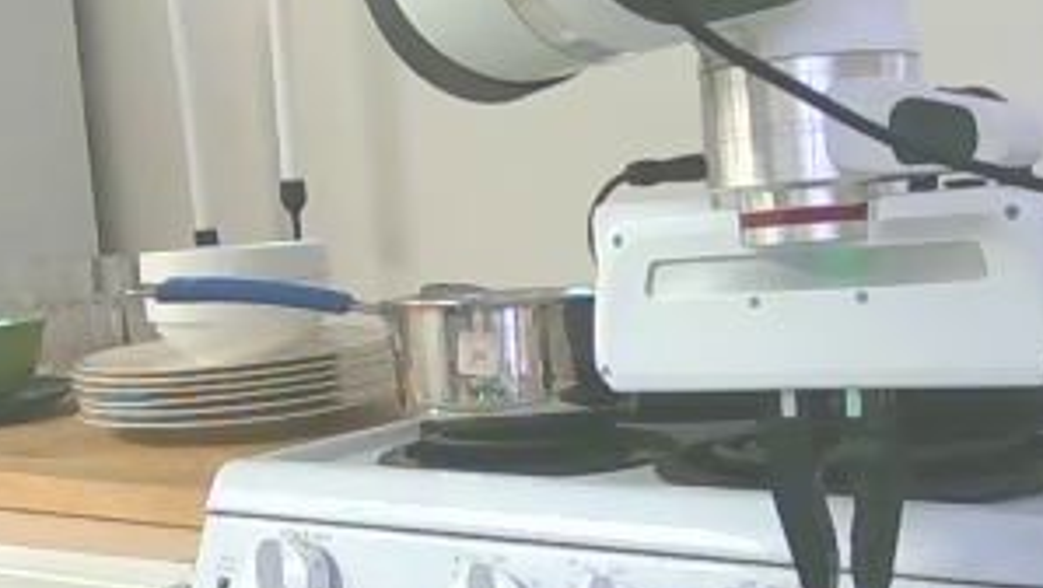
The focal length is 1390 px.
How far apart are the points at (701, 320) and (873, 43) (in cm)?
12.9
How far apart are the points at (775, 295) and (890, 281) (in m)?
0.048
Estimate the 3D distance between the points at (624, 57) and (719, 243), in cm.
9.6
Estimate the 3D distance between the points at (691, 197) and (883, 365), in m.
0.110
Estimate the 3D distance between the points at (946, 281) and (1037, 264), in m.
0.035
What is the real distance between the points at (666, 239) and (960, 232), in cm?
12.1
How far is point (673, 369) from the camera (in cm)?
57.0
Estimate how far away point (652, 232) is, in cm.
56.7
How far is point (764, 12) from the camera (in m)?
0.476
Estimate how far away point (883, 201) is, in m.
0.507
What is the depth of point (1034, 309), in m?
0.494
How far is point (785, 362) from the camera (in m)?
0.544
